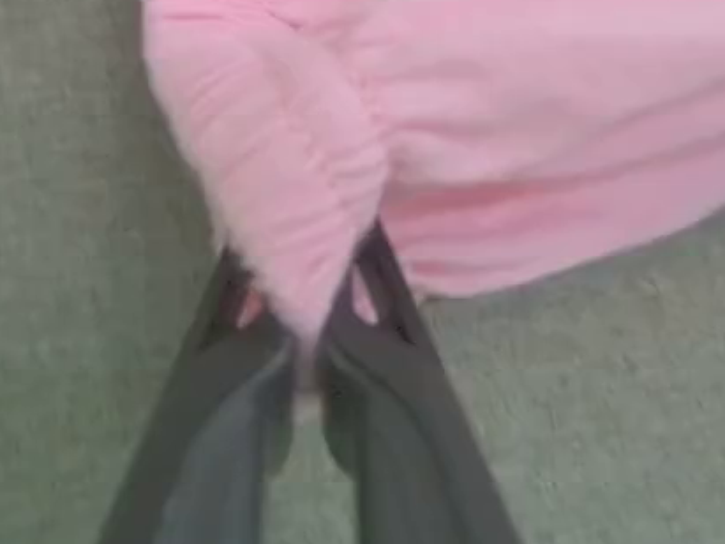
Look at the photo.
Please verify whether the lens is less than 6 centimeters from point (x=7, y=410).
No

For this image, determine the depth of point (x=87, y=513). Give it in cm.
12.3 centimeters

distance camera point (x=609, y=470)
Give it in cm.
14.7 centimeters

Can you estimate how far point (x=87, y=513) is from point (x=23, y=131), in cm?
6.0 centimeters

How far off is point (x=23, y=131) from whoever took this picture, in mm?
135 millimeters

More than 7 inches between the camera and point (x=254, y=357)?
No

